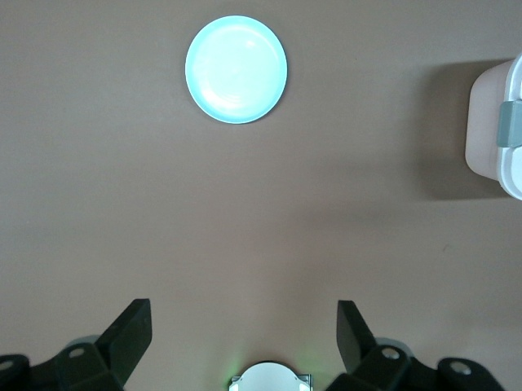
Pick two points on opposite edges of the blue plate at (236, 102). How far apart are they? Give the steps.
True size ≈ 18.7 cm
Edge pixels: (184, 69), (287, 69)
Size in pixels = 287 − 184 = 103 px
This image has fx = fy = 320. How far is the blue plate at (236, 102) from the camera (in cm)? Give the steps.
Depth = focal length × true size / size in pixels = 320 × 18.7 / 103 = 58.1 cm
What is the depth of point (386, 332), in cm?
70.1
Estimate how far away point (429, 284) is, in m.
0.67
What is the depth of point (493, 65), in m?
0.57
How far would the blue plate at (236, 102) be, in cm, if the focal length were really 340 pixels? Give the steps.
Depth = focal length × true size / size in pixels = 340 × 18.7 / 103 = 61.7 cm
